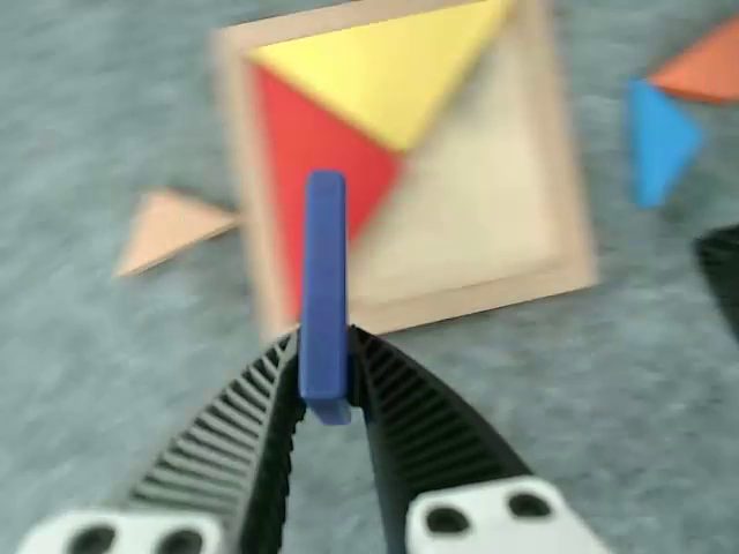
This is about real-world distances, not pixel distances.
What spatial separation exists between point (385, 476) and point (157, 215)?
139 mm

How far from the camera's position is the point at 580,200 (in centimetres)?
17.3

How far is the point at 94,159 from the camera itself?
0.189m

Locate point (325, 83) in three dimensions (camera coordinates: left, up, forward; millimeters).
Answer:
(12, 65, 177)

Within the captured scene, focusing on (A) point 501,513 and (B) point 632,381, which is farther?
(B) point 632,381

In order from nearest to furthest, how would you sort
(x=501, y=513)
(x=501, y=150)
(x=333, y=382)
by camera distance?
(x=501, y=513) < (x=333, y=382) < (x=501, y=150)

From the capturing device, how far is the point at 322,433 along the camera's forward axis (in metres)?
0.196

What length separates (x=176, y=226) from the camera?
187 millimetres

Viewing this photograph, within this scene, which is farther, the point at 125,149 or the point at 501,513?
the point at 125,149

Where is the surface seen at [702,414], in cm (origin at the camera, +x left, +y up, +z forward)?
(-12.4, -5.0, 18.9)

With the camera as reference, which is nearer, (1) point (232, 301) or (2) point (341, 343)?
(2) point (341, 343)

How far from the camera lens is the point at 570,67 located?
0.569 feet

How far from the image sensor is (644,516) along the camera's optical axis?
0.633ft

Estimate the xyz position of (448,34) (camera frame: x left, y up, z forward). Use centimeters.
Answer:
(-2.8, 7.8, 16.9)

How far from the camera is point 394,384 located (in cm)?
10.6

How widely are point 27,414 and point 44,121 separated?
10.8 centimetres

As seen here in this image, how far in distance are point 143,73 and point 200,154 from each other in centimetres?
3.4

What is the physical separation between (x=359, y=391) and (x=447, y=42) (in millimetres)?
118

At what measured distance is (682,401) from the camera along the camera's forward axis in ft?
0.617

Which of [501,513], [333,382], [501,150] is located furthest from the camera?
[501,150]

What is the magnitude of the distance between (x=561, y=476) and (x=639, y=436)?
0.031 metres

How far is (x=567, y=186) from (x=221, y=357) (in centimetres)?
13.3

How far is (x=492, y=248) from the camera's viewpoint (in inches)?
6.88
